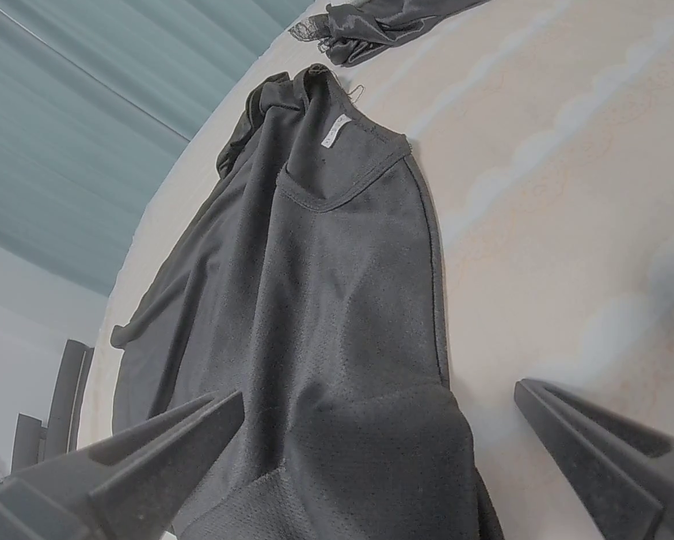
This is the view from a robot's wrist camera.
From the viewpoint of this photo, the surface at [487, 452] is 3.2 inches away.
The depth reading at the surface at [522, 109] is 4.6 inches.
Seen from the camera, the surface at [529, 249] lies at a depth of 3.8 inches.
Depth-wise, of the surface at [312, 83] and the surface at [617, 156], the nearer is the surface at [617, 156].
